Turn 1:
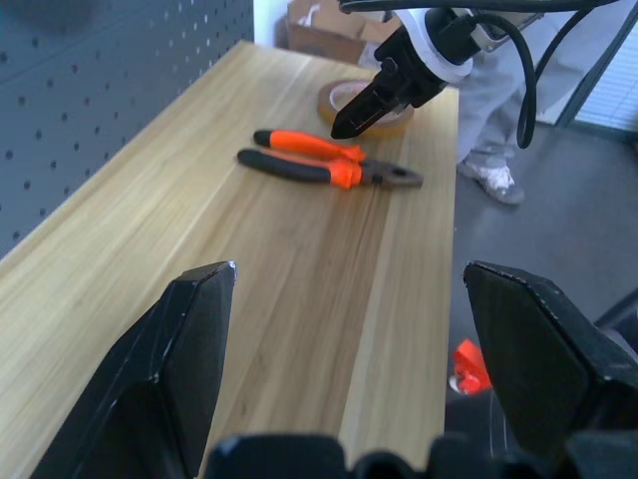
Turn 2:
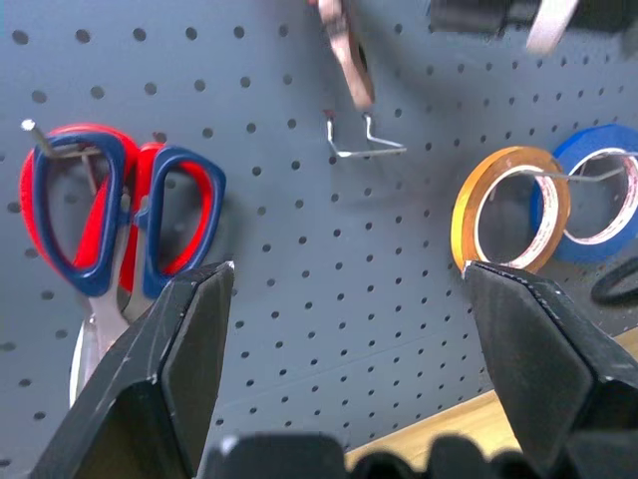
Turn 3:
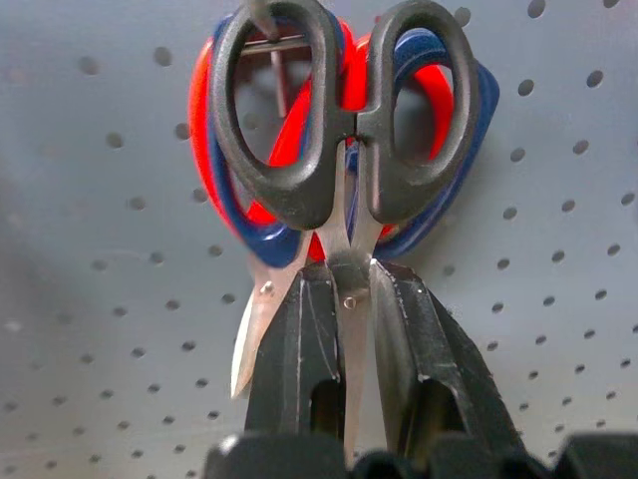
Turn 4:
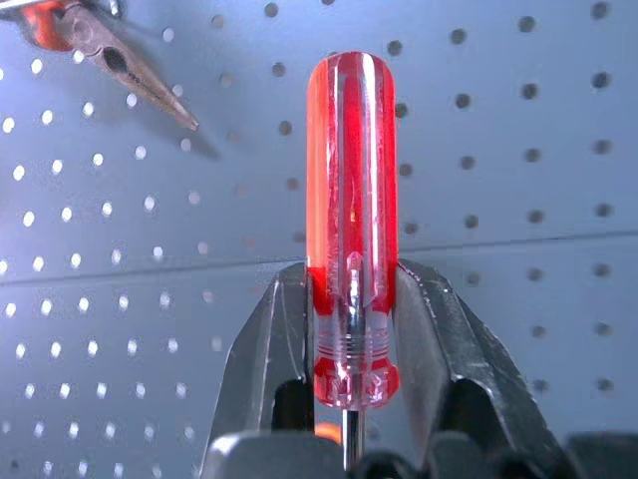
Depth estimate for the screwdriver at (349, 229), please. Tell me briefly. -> Roughly 0.098 m from the viewpoint.
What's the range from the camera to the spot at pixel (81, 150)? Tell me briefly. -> I'd estimate 0.197 m.
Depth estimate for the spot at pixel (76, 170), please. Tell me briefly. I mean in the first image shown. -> 0.310 m from the camera.
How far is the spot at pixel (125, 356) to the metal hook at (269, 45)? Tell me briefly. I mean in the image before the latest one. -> About 0.154 m apart.
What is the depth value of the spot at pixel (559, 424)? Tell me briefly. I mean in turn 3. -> 0.239 m from the camera.
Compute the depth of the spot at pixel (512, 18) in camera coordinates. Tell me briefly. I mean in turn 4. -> That's 0.159 m.
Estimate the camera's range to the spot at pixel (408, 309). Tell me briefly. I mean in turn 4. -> Its depth is about 0.090 m.
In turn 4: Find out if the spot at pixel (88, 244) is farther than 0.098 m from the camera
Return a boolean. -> true
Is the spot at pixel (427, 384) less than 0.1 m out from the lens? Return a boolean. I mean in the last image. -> true
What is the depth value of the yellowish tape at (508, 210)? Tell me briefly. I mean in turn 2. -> 0.326 m or so.
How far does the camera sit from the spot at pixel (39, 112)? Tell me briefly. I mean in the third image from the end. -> About 0.193 m from the camera.
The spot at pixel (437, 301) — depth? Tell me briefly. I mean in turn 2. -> Somewhere near 0.346 m.
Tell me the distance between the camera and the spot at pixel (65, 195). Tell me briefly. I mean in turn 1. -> Its depth is about 0.305 m.
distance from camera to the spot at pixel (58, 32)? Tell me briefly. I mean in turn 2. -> Its depth is about 0.186 m.
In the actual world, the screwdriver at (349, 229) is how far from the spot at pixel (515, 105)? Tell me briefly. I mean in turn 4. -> Close to 0.115 m.
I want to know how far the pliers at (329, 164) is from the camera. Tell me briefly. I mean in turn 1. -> It's 0.345 m away.
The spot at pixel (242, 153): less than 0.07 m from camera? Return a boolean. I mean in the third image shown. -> false
